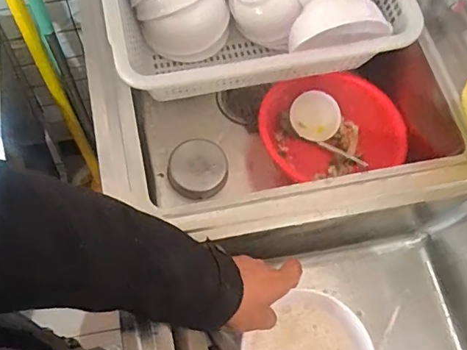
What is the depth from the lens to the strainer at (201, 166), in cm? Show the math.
Edges: (197, 138), (197, 201)
Real size across the line of sight ≈ 10.4 cm
Size in the image = 201 - 138 = 63 px
Focal length ≈ 490 px
Distance from the camera = focal length × real size / size in the image = 490 × 10.4 / 63 = 80.9 cm
